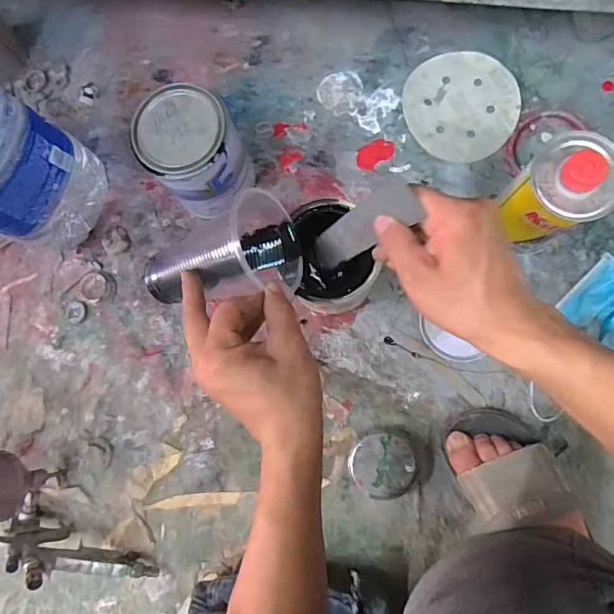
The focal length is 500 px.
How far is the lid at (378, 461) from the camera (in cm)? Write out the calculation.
Opposite edges: (347, 464), (416, 464)
Actual span ~ 8.2 cm
Apparent span = 416 - 347 = 69 px
Distance from the camera = focal length * actual span / apparent span = 500 * 8.2 / 69 = 59.4 cm
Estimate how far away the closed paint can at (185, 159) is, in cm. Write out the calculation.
Opposite edges: (148, 96), (237, 193)
Actual span ~ 15.6 cm
Apparent span = sqrt((237 - 148)**2 + (193 - 96)**2) = 132 px
Distance from the camera = focal length * actual span / apparent span = 500 * 15.6 / 132 = 59.1 cm
